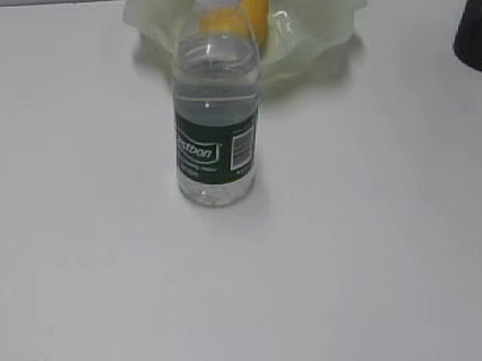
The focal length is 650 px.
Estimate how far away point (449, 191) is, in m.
0.488
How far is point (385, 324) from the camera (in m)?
0.408
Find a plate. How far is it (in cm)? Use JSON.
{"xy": [318, 7], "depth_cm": 62.7}
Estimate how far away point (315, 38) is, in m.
0.558
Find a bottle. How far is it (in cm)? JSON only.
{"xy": [215, 104], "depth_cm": 41.7}
